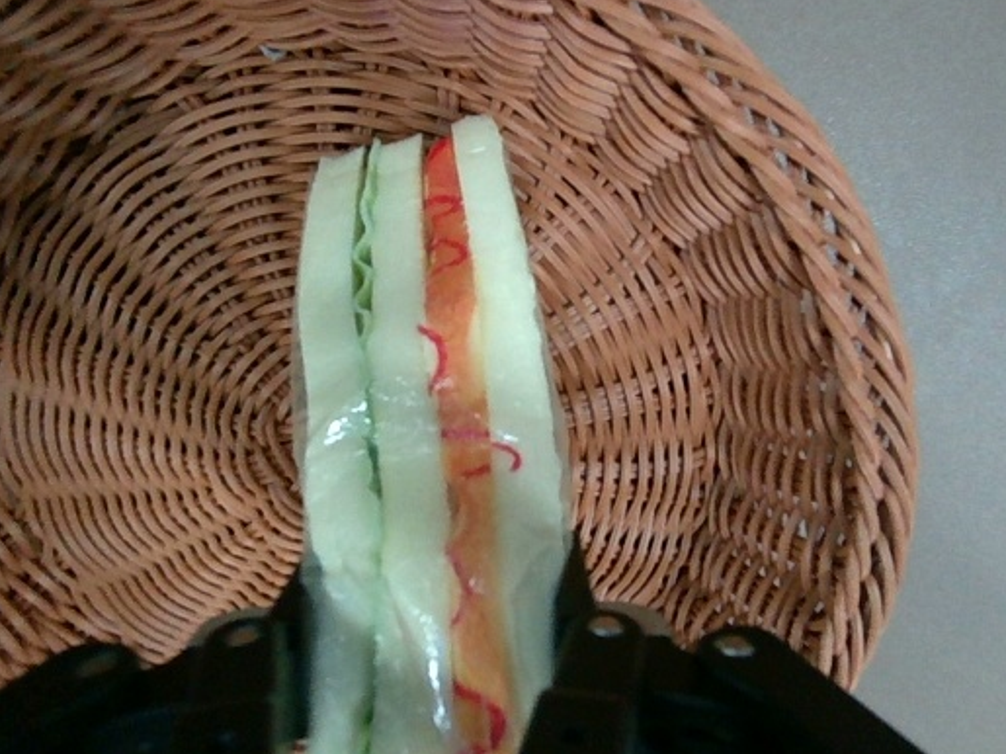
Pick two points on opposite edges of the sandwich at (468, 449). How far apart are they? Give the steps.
Actual size ≈ 5.0 cm
Edges: (300, 453), (566, 447)
Size in the image = √((566 − 300)² + (453 − 447)²) = 266 px
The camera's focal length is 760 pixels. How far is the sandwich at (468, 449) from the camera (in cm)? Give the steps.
Distance from the camera = focal length × actual size / size in the image = 760 × 5.0 / 266 = 14.3 cm
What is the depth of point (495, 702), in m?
0.13
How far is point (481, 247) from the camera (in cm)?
15.8
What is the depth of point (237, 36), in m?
0.19
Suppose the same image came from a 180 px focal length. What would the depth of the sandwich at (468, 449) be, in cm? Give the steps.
Distance from the camera = focal length × actual size / size in the image = 180 × 5.0 / 266 = 3.4 cm
